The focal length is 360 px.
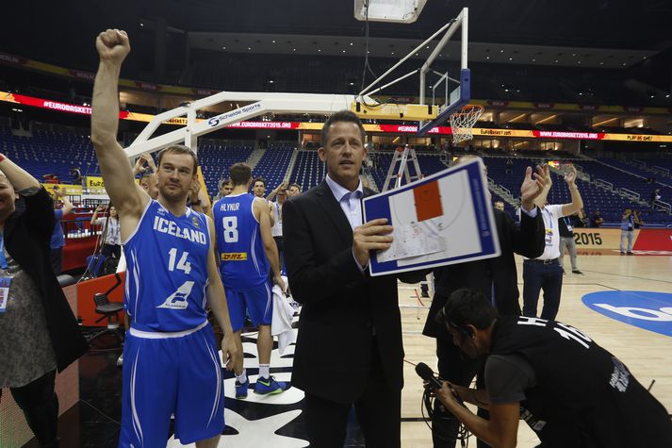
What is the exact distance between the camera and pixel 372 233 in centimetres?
124

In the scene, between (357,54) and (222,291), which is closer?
(222,291)

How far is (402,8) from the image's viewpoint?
4676mm

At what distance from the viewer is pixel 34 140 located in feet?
73.4

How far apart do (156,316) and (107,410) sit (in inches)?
80.4

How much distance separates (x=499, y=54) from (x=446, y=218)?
34.4m

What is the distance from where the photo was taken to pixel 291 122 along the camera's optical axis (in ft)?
89.3

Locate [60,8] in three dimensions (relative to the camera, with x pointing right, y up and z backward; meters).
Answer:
(-17.37, 13.62, -22.84)

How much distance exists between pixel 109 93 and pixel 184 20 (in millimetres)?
30821

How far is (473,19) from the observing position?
86.4ft

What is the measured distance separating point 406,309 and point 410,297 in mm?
783

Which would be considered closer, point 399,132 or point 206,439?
point 206,439

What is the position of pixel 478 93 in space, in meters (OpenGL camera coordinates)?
(11.73, 10.72, -29.84)

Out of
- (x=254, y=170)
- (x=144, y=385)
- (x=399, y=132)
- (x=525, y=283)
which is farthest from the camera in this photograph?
(x=399, y=132)

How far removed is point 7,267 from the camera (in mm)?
1971

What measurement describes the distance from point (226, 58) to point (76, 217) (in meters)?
25.5

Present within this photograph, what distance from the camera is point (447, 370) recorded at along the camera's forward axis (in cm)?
224

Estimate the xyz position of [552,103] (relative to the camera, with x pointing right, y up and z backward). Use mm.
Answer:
(17460, 9717, -29156)

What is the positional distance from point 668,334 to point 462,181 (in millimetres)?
6091

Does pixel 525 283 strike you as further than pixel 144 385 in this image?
Yes

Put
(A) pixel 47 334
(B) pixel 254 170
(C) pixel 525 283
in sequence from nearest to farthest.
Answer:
(A) pixel 47 334
(C) pixel 525 283
(B) pixel 254 170

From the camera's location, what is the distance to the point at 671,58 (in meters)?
28.0

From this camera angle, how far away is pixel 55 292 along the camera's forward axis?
2.08m
